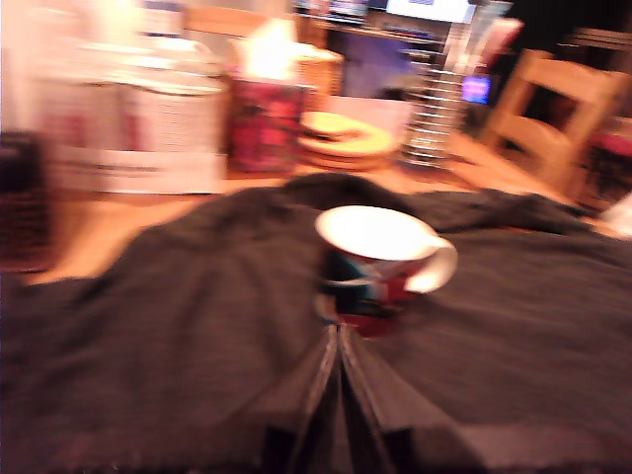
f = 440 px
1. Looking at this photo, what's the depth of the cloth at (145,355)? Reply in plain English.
The estimated depth of the cloth at (145,355) from the camera is 294 mm.
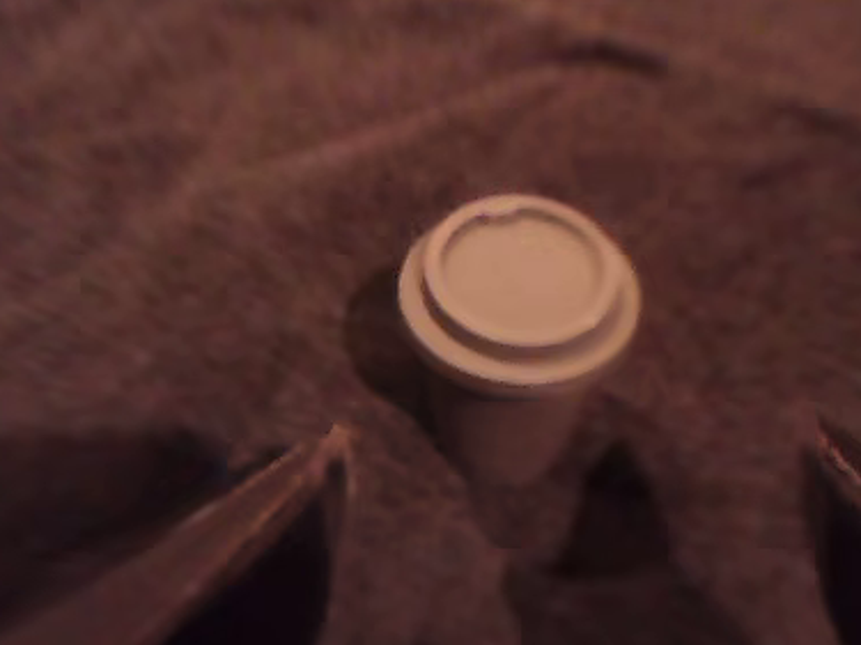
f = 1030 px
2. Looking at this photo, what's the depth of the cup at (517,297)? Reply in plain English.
The estimated depth of the cup at (517,297) from the camera is 152 mm.
